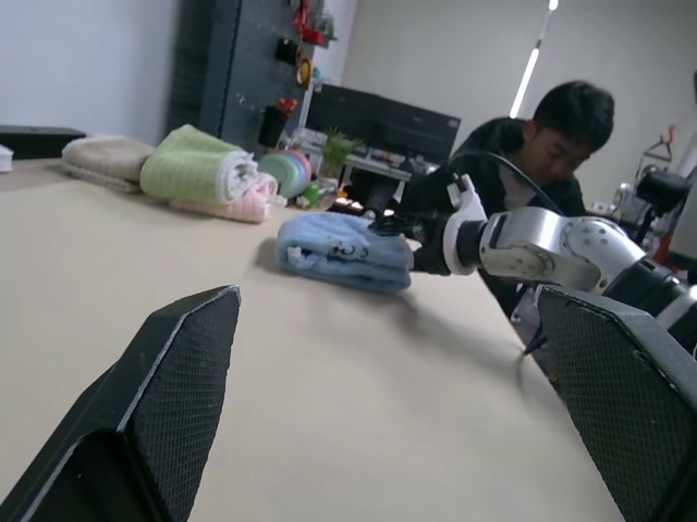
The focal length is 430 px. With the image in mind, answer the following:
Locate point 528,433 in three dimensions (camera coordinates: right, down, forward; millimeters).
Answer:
(122, 116, 289)

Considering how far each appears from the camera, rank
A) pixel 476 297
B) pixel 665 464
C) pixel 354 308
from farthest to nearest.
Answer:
pixel 476 297
pixel 354 308
pixel 665 464

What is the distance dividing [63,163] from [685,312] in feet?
2.356

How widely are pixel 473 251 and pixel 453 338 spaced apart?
0.281ft

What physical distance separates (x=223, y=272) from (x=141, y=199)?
0.246 metres

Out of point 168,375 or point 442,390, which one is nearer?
point 168,375

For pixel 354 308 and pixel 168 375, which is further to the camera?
pixel 354 308

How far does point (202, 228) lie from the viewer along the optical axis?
20.58 inches

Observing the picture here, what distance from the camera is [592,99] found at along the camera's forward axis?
87.8cm

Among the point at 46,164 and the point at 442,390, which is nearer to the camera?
the point at 442,390

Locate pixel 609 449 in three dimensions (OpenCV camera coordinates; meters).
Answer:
(0.045, 0.032, 0.073)

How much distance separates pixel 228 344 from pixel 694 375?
0.085m

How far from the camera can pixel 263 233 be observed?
573 millimetres

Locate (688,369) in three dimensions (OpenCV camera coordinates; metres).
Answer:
(0.050, 0.016, 0.063)

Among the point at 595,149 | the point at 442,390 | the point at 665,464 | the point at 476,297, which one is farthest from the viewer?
the point at 595,149

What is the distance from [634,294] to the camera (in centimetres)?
32.0

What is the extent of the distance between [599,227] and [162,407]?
1.228ft

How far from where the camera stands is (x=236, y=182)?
0.576m

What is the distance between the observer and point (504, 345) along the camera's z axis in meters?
0.420

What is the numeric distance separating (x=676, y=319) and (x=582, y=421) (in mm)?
285

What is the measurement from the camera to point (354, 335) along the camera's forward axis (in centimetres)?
35.4

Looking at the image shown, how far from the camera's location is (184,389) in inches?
2.80

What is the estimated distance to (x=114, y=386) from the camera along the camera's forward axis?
61mm
